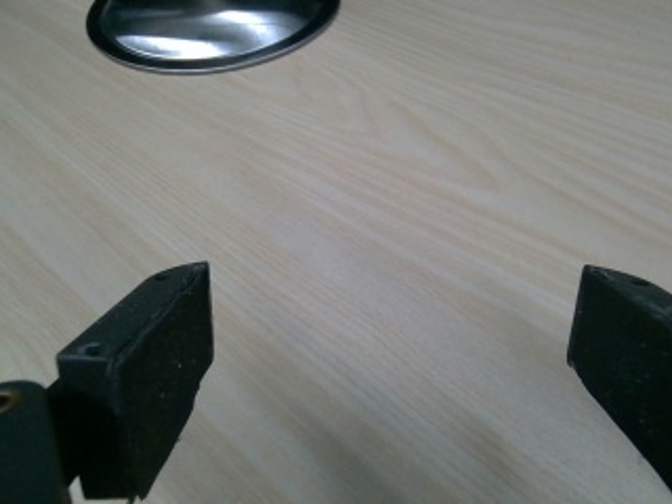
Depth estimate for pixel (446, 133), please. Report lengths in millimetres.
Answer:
199
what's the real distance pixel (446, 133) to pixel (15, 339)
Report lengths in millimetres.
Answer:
177
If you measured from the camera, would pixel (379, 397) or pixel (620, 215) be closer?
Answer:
pixel (379, 397)
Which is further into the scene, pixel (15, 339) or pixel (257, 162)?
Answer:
pixel (257, 162)
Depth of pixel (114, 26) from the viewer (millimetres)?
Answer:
255
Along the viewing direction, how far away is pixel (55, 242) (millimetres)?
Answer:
169
